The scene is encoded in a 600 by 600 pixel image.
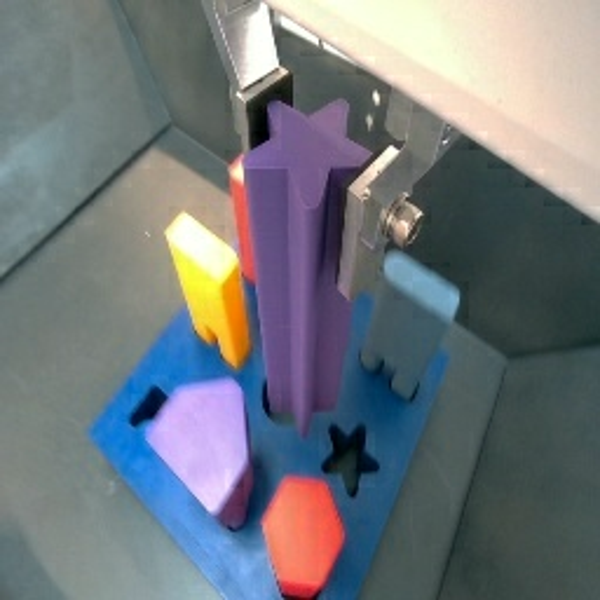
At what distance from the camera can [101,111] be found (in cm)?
49.0

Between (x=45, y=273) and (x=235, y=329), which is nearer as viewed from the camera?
(x=235, y=329)

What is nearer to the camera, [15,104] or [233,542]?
[233,542]

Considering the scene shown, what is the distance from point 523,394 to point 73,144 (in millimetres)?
563

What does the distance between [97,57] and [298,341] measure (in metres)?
0.494

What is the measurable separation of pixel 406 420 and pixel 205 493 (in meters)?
0.185

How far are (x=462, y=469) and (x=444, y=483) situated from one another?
0.072 ft

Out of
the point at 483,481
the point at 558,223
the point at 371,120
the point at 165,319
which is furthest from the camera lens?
the point at 165,319

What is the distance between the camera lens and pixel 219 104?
461 millimetres

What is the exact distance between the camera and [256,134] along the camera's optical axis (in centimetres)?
13.8

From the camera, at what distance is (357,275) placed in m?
0.120

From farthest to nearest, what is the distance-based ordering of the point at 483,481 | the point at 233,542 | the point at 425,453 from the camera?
the point at 425,453, the point at 483,481, the point at 233,542

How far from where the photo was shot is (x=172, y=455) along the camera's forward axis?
196 mm

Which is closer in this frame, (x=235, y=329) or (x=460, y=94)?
(x=460, y=94)

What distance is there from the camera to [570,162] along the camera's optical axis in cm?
6.1

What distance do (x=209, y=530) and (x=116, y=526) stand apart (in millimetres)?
106

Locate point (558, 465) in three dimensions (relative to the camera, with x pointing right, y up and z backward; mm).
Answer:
(210, -98, -287)

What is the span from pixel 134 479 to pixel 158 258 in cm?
21.3

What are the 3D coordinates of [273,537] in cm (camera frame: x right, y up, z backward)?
(-1.0, -8.8, -17.9)

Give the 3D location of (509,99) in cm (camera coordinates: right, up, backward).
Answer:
(3.8, 2.6, -6.3)

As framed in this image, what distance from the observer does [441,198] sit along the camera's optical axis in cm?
34.9

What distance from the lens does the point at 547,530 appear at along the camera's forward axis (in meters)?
0.267

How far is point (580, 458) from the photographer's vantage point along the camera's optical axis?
11.01 inches
